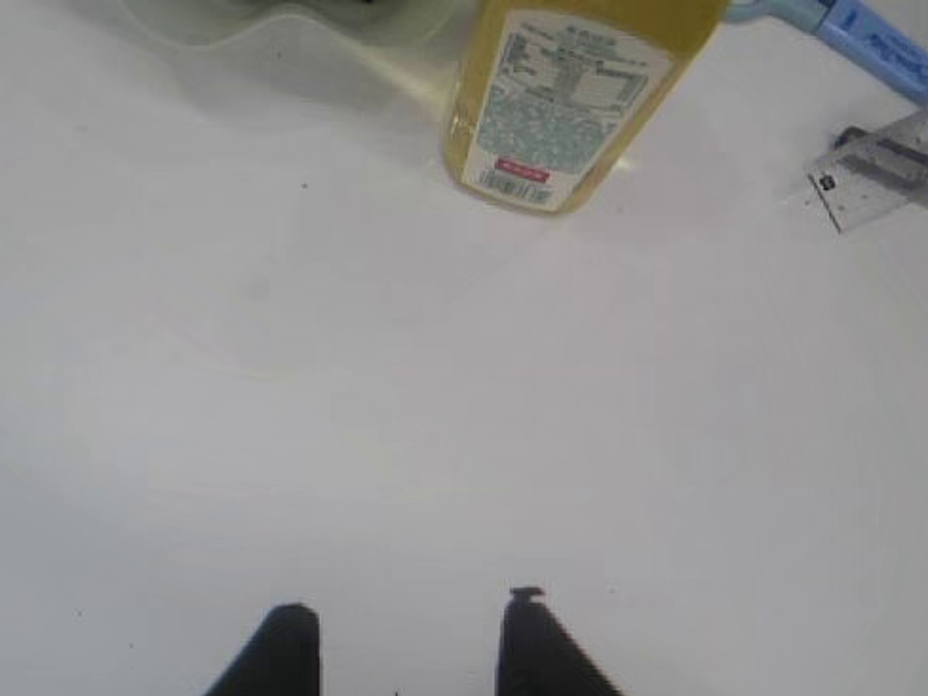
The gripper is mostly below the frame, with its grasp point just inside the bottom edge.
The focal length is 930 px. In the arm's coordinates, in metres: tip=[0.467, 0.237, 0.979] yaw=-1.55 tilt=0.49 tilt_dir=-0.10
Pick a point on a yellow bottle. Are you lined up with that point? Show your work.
Yellow bottle: pixel (563, 77)
Going straight down, the gripper lands at: (359, 584)
Offset right in the image ≈ 0.050 m
Offset up in the image ≈ 0.141 m
Image right, in the arm's axes = (cos(yaw), sin(yaw)) = (cos(-1.55), sin(-1.55)) = (0.021, -1.000)
Image up, in the arm's axes = (-sin(yaw), cos(yaw)) = (1.000, 0.021)
Move = offset right * image right + offset up * image up = 0.050 * (0.021, -1.000) + 0.141 * (1.000, 0.021) = (0.142, -0.047) m
Target = tip + move = (0.467, 0.237) + (0.142, -0.047) = (0.609, 0.190) m
Length of the move = sqrt(0.142^2 + (-0.047)^2) = 0.150 m
Lined up (within 0.02 m)? 0.150 >= 0.02, so no
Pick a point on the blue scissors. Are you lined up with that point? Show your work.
Blue scissors: pixel (896, 56)
Going straight down, the gripper lands at: (359, 584)
Offset right in the image ≈ 0.200 m
Offset up in the image ≈ 0.201 m
Image right, in the arm's axes = (cos(yaw), sin(yaw)) = (cos(-1.55), sin(-1.55)) = (0.021, -1.000)
Image up, in the arm's axes = (-sin(yaw), cos(yaw)) = (1.000, 0.021)
Move = offset right * image right + offset up * image up = 0.200 * (0.021, -1.000) + 0.201 * (1.000, 0.021) = (0.205, -0.196) m
Target = tip + move = (0.467, 0.237) + (0.205, -0.196) = (0.672, 0.041) m
Length of the move = sqrt(0.205^2 + (-0.196)^2) = 0.284 m
Lined up (within 0.02 m)? 0.284 >= 0.02, so no
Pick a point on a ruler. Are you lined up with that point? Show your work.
Ruler: pixel (927, 160)
Going straight down, the gripper lands at: (359, 584)
Offset right in the image ≈ 0.207 m
Offset up in the image ≈ 0.158 m
Image right, in the arm's axes = (cos(yaw), sin(yaw)) = (cos(-1.55), sin(-1.55)) = (0.021, -1.000)
Image up, in the arm's axes = (-sin(yaw), cos(yaw)) = (1.000, 0.021)
Move = offset right * image right + offset up * image up = 0.207 * (0.021, -1.000) + 0.158 * (1.000, 0.021) = (0.162, -0.204) m
Target = tip + move = (0.467, 0.237) + (0.162, -0.204) = (0.629, 0.033) m
Length of the move = sqrt(0.162^2 + (-0.204)^2) = 0.260 m
Lined up (within 0.02 m)? 0.260 >= 0.02, so no
